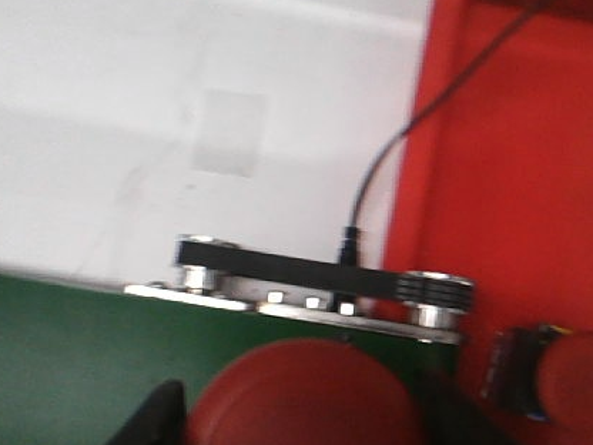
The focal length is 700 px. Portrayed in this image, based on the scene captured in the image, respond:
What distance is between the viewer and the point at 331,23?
1.149 ft

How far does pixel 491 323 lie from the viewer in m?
0.33

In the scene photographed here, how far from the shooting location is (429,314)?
260 mm

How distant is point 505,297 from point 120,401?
0.18 m

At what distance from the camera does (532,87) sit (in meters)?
0.35

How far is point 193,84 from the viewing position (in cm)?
34.1

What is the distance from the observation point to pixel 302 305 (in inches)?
10.23

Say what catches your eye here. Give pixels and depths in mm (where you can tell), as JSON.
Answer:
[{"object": "red tray", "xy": [585, 159], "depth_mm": 346}, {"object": "black cable", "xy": [352, 248]}]

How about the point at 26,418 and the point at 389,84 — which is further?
the point at 389,84

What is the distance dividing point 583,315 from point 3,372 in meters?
0.26

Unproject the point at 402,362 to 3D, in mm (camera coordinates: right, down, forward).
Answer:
(39, 51, 256)

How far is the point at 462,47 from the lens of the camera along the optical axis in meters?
0.35

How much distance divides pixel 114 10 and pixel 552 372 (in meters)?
0.26

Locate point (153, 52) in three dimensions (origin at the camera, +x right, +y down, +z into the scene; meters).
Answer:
(-0.069, -0.082, 0.343)

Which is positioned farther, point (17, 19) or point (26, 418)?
point (17, 19)

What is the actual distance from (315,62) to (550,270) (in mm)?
151

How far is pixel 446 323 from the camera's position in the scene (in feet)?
0.85
